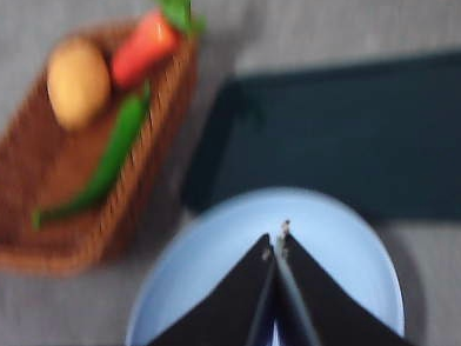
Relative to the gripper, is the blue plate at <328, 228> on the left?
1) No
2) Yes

1

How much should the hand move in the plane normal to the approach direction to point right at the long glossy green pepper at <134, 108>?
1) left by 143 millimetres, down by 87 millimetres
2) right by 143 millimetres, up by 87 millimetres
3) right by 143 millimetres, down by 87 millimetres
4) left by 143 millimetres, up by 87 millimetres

1

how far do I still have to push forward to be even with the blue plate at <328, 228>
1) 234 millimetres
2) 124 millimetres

1

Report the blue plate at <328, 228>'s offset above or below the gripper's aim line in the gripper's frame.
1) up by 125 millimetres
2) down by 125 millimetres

2

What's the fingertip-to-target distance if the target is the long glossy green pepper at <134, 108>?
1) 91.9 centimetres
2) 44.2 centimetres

2

